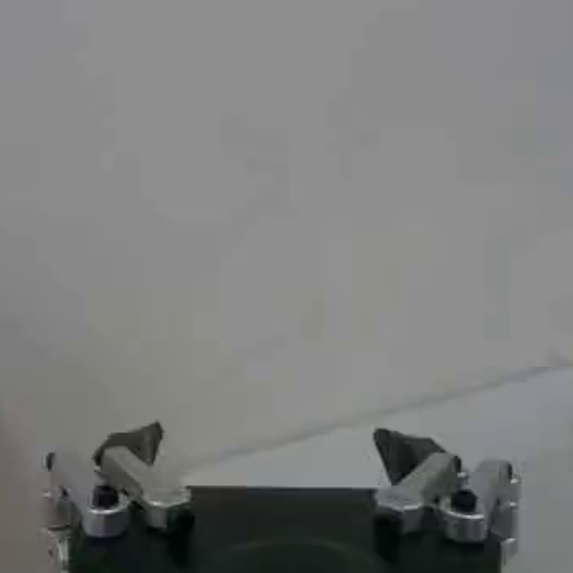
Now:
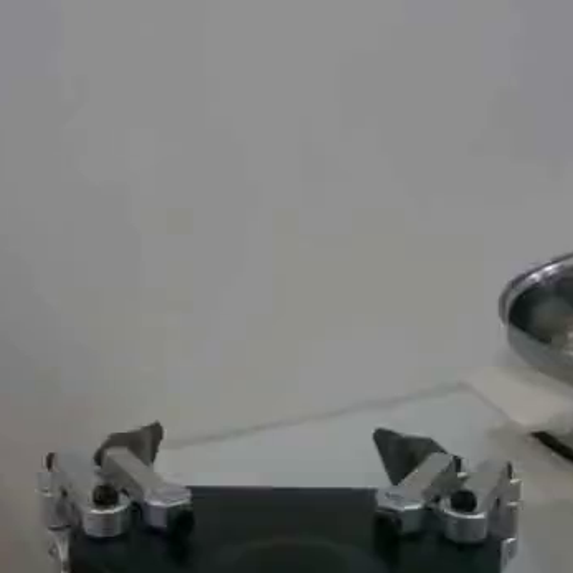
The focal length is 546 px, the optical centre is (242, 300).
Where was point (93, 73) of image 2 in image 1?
[111, 67]
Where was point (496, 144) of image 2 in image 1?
[549, 101]
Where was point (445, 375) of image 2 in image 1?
[509, 359]
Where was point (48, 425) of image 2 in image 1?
[91, 440]
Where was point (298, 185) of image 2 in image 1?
[334, 166]
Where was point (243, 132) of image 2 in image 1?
[272, 115]
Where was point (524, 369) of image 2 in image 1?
out of view
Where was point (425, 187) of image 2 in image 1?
[473, 156]
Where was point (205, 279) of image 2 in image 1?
[243, 275]
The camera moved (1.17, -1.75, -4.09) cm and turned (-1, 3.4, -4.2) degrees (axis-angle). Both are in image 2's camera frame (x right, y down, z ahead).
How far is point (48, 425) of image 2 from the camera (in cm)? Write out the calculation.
In image 1: (91, 440)
Lens distortion: small
With the camera's turn undone = (91, 440) rotated by (1, -3.4, 4.2) degrees = (47, 420)
Shift in y = 420 - 425 = -5 px, too small to triangulate
Depth: about 77.7 cm
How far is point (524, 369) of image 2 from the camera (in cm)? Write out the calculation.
In image 1: out of view, so can't triangulate
Depth: about 35.2 cm
